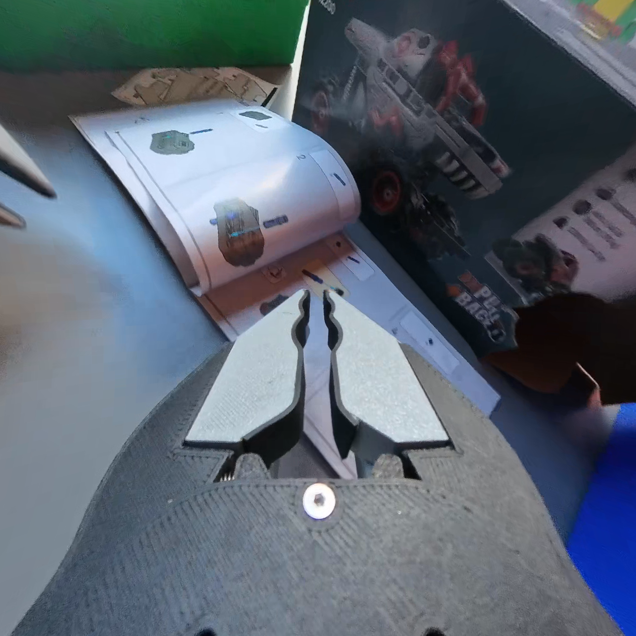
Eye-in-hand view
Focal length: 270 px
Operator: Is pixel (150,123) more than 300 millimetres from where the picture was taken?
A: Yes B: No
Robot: B
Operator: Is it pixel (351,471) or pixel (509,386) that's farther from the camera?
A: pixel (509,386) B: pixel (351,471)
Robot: A
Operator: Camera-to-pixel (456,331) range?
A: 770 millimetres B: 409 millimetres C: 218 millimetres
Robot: C
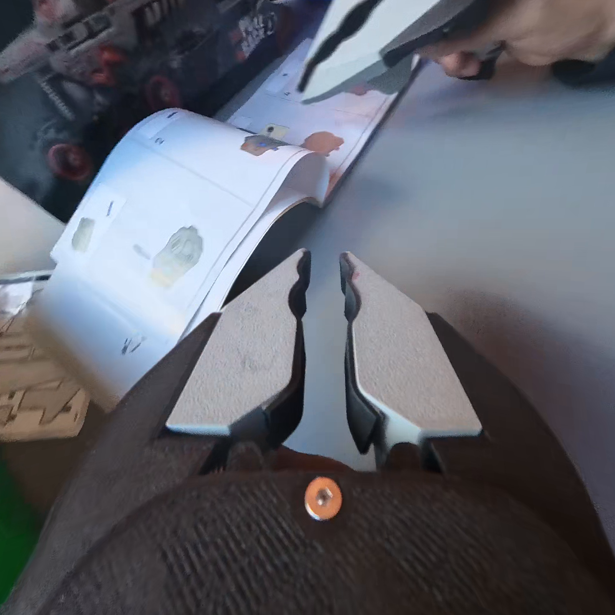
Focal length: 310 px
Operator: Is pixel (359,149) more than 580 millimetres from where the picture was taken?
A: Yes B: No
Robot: B
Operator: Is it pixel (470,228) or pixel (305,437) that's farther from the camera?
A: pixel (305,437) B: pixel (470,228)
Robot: B
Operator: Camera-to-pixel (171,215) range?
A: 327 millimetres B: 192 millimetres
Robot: B
